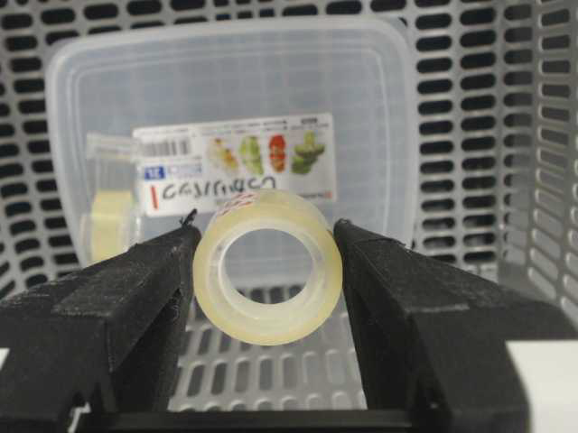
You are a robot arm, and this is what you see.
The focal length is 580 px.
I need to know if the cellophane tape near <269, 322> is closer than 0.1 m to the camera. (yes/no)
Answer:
no
